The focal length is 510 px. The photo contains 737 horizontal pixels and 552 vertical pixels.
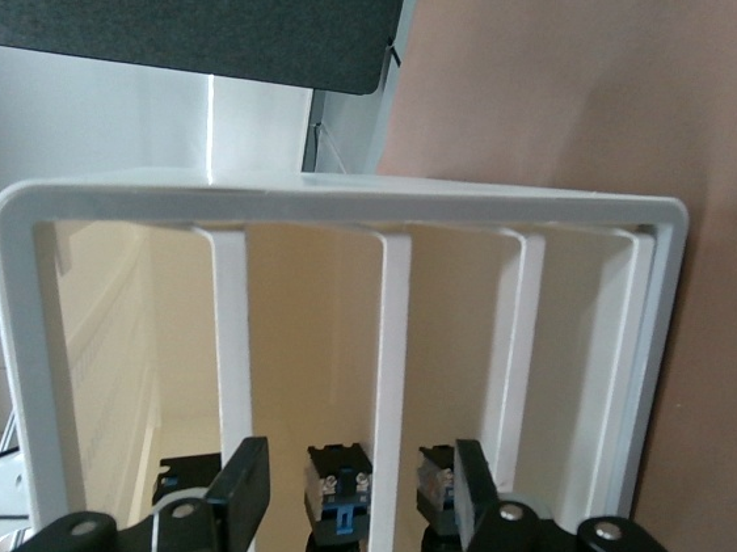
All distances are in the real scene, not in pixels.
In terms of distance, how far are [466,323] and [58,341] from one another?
0.192 m

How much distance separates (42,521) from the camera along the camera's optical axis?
179 millimetres

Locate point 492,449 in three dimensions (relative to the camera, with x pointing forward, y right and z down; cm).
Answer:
(26.1, 6.5, 9.1)

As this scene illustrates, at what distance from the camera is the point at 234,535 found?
0.124 m

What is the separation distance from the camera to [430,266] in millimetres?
263

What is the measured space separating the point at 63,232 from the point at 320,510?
17.1cm

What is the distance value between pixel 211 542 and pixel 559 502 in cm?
27.1

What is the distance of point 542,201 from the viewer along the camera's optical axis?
21.7cm

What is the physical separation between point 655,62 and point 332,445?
0.279 m

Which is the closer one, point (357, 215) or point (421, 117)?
point (357, 215)

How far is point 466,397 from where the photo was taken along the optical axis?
28.6 cm

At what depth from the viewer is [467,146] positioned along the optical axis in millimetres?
472

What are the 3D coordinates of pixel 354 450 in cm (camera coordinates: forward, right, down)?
(27.4, -0.7, 9.5)

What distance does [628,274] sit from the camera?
0.843 ft

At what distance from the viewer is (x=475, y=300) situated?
273mm

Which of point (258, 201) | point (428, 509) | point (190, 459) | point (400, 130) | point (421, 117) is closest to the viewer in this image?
point (258, 201)
